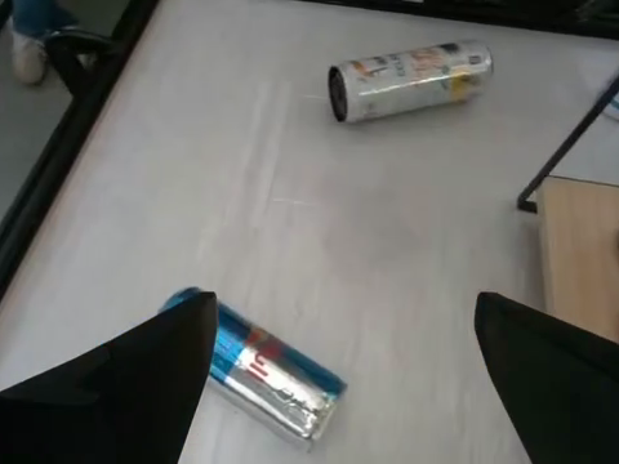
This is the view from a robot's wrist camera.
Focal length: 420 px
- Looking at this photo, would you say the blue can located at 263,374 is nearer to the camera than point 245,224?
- yes
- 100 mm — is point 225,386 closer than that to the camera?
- no
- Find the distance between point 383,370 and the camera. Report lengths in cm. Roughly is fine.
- From the lens, point 383,370 is about 32 cm away.
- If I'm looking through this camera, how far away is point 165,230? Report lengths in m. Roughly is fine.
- Point 165,230 is at a depth of 0.38 m.
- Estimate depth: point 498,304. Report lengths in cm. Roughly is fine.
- Point 498,304 appears at a camera distance of 10 cm.
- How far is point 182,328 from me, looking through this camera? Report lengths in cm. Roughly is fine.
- The range from the camera to point 182,328 is 8 cm.
